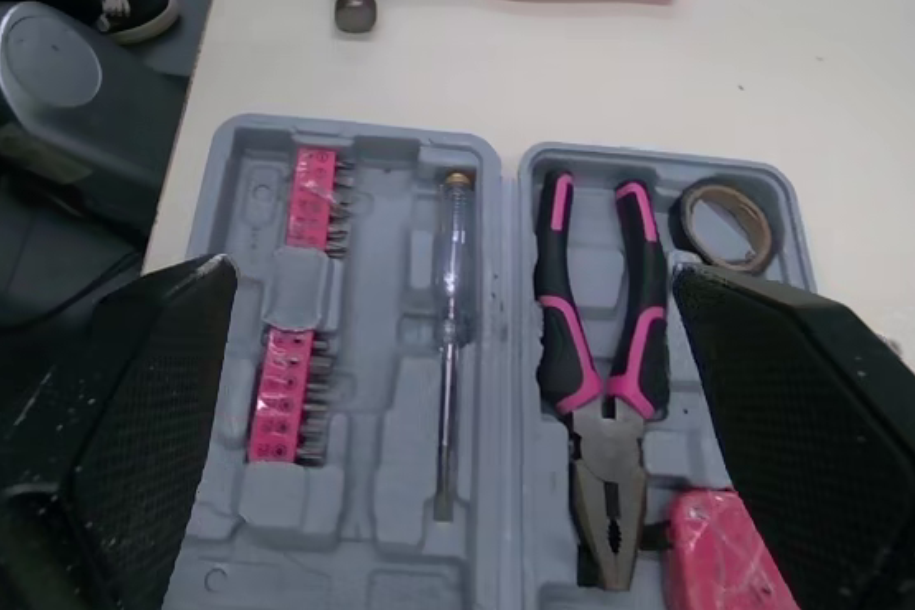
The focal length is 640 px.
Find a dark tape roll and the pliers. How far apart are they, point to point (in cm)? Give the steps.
Dark tape roll: at (717, 193), depth ≈ 27.6 cm
Pliers: at (604, 421), depth ≈ 23.2 cm
Difference in the image plane ≈ 10.6 cm
Depth difference = 27.6 - 23.2 = 4.4 cm
Total distance = √(difference in the image plane² + depth difference²) = √(10.6² + 4.4²) = 11.5 cm
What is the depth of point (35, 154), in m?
0.365
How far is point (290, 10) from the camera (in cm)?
32.5
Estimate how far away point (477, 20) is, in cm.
32.8
